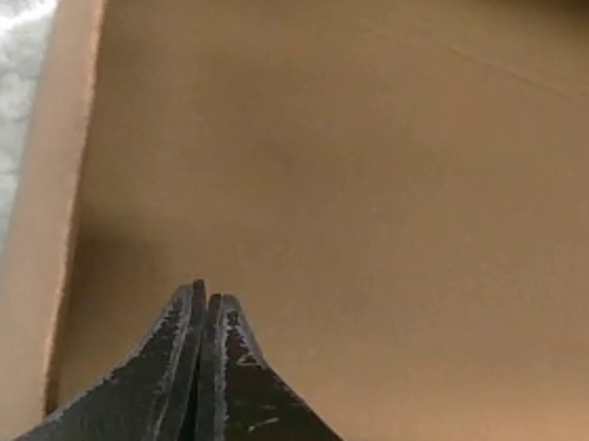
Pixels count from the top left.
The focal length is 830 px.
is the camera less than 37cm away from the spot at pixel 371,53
Yes
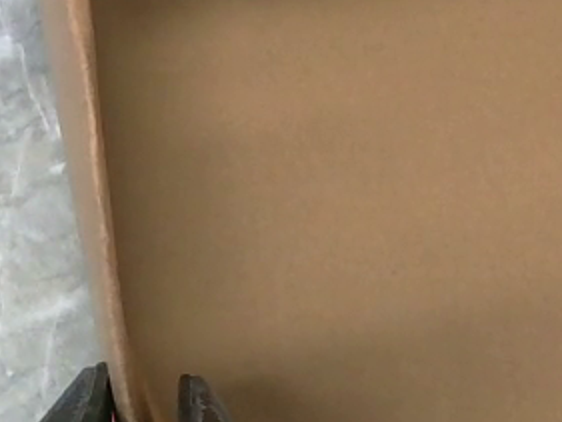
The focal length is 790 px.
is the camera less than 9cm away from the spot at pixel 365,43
No
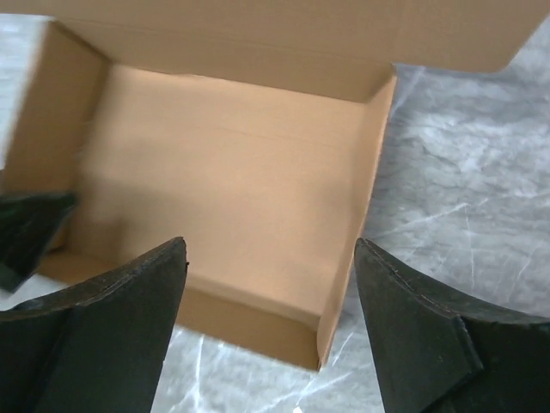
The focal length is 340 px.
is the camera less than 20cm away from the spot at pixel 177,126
No
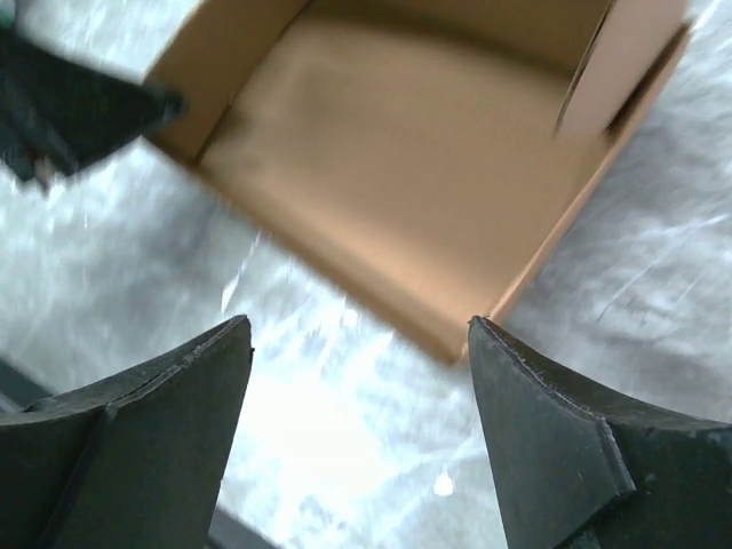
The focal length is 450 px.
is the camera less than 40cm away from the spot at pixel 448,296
Yes
